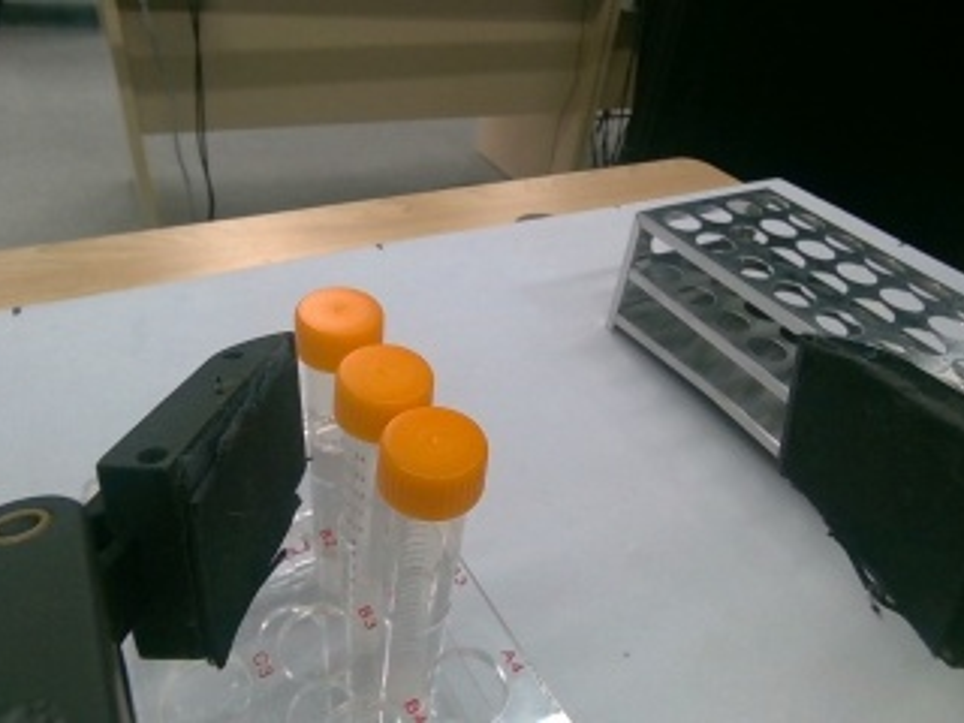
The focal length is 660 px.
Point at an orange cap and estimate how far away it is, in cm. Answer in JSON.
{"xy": [435, 453], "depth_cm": 12.1}
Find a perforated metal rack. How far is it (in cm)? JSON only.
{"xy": [754, 272], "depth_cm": 30.4}
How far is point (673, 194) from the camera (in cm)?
58.1
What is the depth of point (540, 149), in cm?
185.9
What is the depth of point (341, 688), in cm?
13.8
